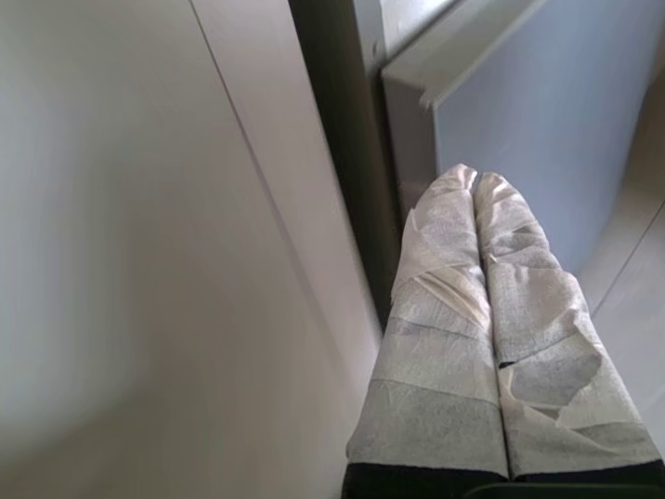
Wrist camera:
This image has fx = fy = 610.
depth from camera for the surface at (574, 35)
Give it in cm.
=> 55.7 centimetres
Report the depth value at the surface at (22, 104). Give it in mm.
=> 266 millimetres
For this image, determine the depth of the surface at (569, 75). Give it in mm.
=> 597 millimetres
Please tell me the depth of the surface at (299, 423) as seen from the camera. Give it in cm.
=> 58.9 centimetres
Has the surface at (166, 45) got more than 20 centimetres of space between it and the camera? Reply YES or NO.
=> YES
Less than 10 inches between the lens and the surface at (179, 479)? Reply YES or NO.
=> NO
